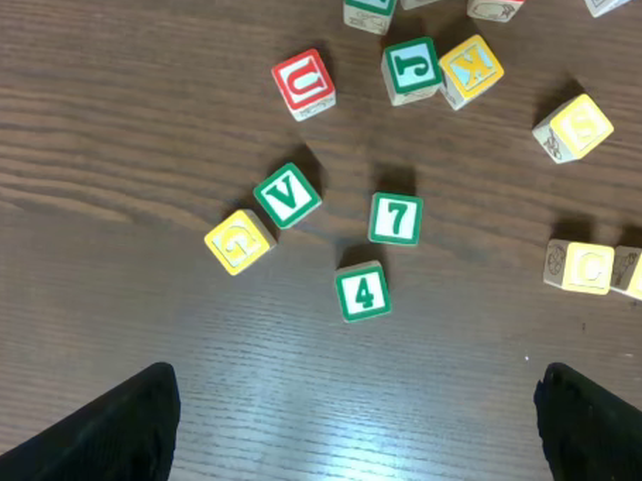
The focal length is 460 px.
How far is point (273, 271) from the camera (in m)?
0.311
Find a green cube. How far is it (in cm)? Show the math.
Pixel: (287, 196)
Opposite edges: (271, 175), (302, 217)
Span in pixels = sqrt((302 - 271)**2 + (217 - 175)**2) = 52 px
True span ~ 3.2 cm
Depth = focal length * true span / span in pixels = 460 * 3.2 / 52 = 28.3 cm
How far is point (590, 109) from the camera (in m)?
0.280
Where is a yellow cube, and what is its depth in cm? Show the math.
Pixel: (240, 240)
Opposite edges: (217, 257), (262, 224)
Span in pixels = sqrt((262 - 217)**2 + (257 - 224)**2) = 56 px
True span ~ 3.4 cm
Depth = focal length * true span / span in pixels = 460 * 3.4 / 56 = 27.9 cm
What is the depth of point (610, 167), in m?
0.312
